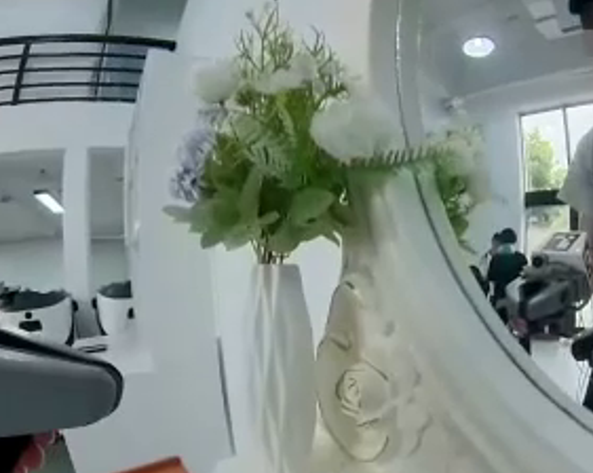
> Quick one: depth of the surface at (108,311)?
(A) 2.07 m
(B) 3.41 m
A
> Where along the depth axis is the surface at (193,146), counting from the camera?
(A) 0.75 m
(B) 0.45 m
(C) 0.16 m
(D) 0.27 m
D
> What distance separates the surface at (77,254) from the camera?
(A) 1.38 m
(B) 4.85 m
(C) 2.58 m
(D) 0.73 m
C
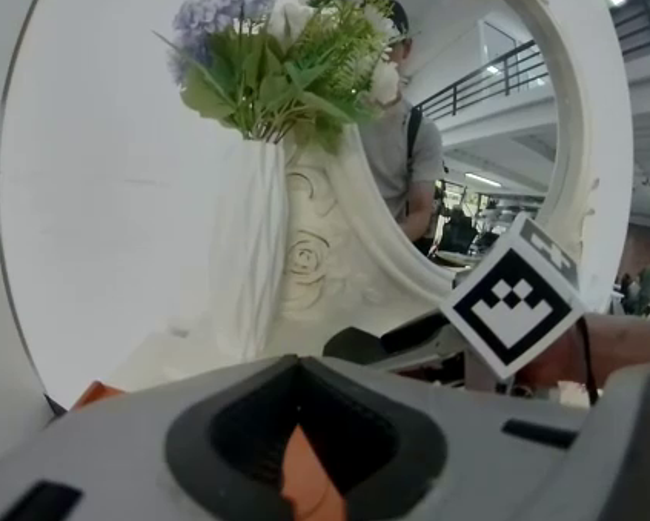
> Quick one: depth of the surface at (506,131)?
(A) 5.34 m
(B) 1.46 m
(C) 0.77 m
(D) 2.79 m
D
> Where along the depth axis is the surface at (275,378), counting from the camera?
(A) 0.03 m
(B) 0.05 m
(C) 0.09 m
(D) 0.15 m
C
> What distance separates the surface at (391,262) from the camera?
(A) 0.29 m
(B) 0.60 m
A
